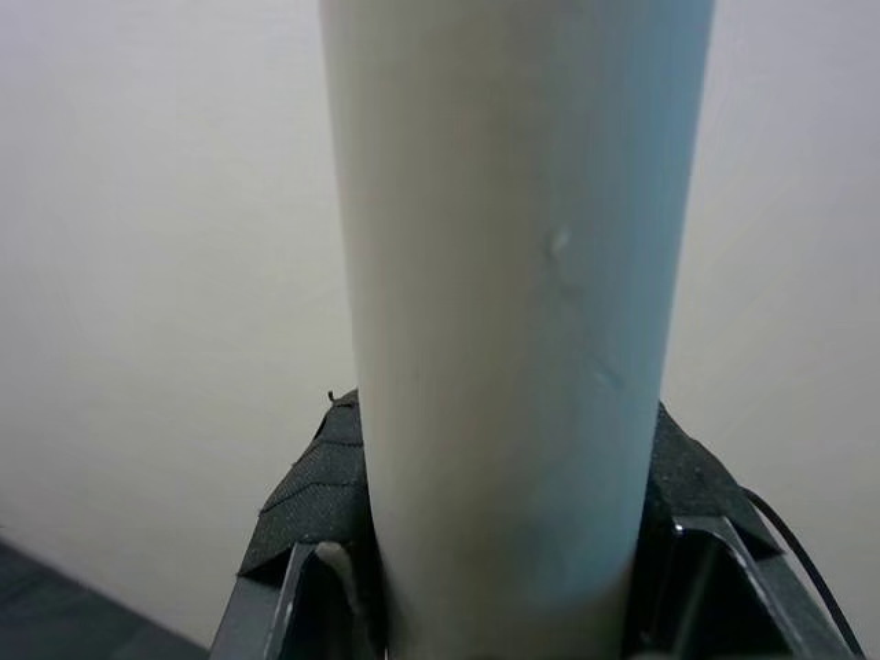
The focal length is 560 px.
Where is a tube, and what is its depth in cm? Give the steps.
Location: (514, 330)
Edge pixels: (354, 330), (667, 330)
Apparent span = 667 − 354 = 313 px
True span ≈ 3.3 cm
Distance = focal length × true span ÷ apparent span = 560 × 3.3 ÷ 313 = 5.9 cm
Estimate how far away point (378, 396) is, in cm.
5.9
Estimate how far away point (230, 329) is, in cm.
41.7
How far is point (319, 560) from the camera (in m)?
0.061
